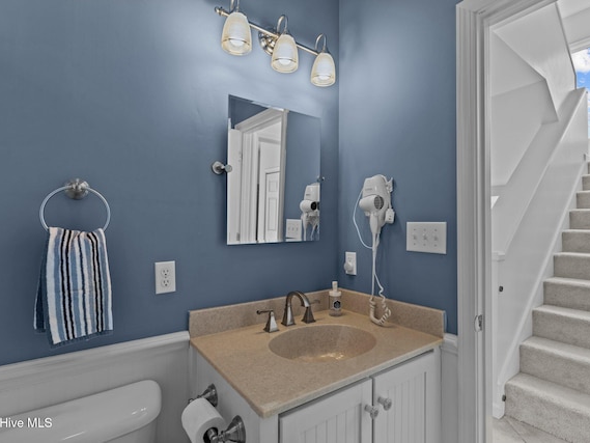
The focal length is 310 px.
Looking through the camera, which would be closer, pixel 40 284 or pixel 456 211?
pixel 40 284

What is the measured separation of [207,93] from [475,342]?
4.59ft

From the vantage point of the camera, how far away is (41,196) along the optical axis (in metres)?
0.96

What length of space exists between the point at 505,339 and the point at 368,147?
1.64m

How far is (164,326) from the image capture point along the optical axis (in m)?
1.16

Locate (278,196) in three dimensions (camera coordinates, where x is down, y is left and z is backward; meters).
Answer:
(-0.12, 0.08, -1.47)

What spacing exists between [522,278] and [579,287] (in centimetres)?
46

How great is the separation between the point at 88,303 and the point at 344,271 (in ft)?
3.79

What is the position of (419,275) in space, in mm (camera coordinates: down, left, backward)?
(226, -521, -1329)

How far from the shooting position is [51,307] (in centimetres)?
87

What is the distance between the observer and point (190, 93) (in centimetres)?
123

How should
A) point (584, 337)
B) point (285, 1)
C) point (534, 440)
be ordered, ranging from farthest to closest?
point (584, 337), point (534, 440), point (285, 1)

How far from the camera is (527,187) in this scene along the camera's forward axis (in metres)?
2.42

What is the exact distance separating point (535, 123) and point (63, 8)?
3.31 meters

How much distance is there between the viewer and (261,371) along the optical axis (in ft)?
3.08

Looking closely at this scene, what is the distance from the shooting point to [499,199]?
2321mm

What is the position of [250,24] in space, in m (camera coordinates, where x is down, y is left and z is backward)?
(-0.86, 0.20, -1.37)

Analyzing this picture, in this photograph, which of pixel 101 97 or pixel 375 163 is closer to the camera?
pixel 101 97

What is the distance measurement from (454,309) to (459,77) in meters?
0.88

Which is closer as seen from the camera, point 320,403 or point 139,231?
point 320,403

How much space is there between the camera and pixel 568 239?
2788 mm

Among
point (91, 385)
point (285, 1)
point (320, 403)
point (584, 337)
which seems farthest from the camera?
point (584, 337)

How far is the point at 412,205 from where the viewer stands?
136 cm
